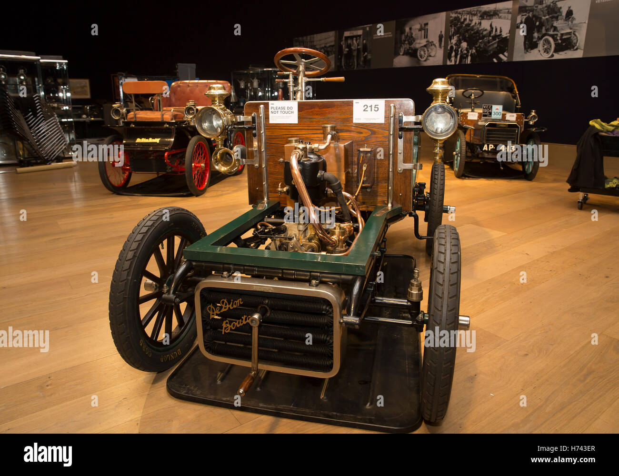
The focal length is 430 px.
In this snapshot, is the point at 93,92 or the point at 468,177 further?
the point at 93,92

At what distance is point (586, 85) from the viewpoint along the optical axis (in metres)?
6.35

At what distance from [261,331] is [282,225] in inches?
26.7

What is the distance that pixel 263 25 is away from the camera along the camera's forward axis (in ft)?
29.7

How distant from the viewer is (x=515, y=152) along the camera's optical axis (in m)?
6.22

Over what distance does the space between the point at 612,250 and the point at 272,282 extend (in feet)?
9.93

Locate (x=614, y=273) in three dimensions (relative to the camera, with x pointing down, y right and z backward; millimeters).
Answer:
(241, 2051, -2904)

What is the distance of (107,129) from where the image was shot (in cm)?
942

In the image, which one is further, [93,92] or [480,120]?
[93,92]

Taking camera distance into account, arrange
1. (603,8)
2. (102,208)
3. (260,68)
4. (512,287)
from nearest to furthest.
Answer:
(512,287) → (102,208) → (603,8) → (260,68)

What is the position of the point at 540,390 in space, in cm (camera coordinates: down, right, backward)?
(63, 95, -178)

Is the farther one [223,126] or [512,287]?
[512,287]

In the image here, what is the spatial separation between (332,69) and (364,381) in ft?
31.7

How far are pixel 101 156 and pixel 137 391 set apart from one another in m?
4.06

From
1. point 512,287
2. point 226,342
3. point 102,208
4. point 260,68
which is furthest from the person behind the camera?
point 260,68

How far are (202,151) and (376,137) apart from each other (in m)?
3.51

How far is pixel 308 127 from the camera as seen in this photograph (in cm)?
241

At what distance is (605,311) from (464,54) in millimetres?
6296

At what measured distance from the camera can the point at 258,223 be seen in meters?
2.26

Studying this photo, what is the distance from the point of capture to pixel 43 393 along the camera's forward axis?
1776mm

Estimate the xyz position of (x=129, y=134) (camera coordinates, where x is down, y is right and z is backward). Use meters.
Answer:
(-1.21, -2.10, -5.04)
